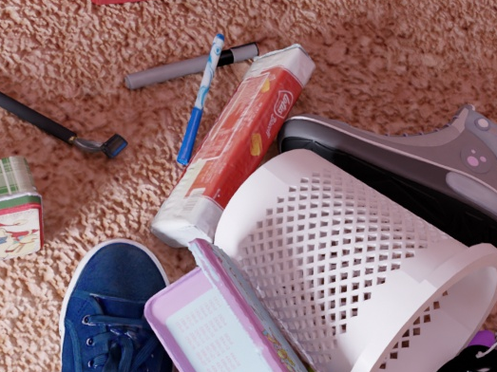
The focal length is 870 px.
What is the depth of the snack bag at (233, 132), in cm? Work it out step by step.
Edges: (297, 43), (170, 246)
Actual size across the view ≈ 23.0 cm
Apparent size = √((297 - 170)² + (246 - 43)²) = 239 px
Depth = focal length · actual size / apparent size = 870 · 23.0 / 239 = 83.7 cm
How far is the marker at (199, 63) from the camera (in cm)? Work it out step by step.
Edges: (125, 83), (258, 49)
Actual size across the view ≈ 13.9 cm
Apparent size = √((258 - 125)² + (83 - 49)²) = 137 px
Depth = focal length · actual size / apparent size = 870 · 13.9 / 137 = 88.3 cm
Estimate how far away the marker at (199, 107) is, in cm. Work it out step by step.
Edges: (222, 33), (180, 165)
Actual size across the view ≈ 13.7 cm
Apparent size = √((222 - 180)² + (165 - 33)²) = 139 px
Depth = focal length · actual size / apparent size = 870 · 13.7 / 139 = 85.7 cm
